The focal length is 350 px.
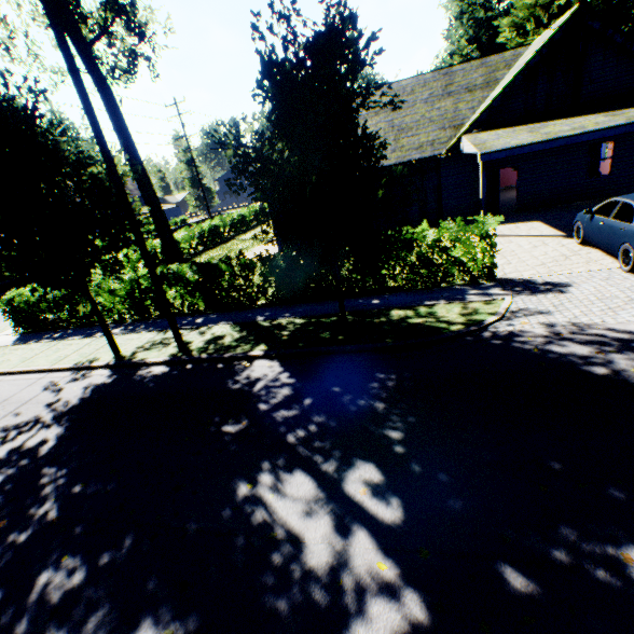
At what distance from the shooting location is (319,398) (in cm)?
646

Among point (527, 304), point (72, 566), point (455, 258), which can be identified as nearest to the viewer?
point (72, 566)

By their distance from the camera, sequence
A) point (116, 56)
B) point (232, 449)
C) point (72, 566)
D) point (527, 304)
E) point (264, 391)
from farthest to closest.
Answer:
1. point (116, 56)
2. point (527, 304)
3. point (264, 391)
4. point (232, 449)
5. point (72, 566)

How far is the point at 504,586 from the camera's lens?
3200 mm

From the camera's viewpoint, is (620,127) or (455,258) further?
(620,127)

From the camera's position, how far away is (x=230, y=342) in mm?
9437

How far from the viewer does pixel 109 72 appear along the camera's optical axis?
14.4 m

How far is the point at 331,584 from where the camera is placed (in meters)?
3.47

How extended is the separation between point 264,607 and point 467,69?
25.0 metres

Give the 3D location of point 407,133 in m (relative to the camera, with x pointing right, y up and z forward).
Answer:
(4.82, 9.84, 18.75)

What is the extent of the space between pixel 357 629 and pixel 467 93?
2289cm

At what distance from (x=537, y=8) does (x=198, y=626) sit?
191 ft

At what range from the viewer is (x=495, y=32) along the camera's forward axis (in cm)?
5567

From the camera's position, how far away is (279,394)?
685 centimetres

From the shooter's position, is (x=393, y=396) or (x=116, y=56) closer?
(x=393, y=396)

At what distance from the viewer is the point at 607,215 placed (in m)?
9.70

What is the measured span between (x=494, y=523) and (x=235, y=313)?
9489mm

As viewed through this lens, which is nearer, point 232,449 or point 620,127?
point 232,449

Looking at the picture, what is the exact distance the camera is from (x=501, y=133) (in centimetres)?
1526

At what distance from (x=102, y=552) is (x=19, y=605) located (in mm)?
879

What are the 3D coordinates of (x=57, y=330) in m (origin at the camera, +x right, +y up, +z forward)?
(-10.65, -0.57, 13.97)

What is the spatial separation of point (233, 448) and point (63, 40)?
862cm

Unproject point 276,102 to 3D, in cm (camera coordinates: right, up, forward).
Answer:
(-78, 410, 667)
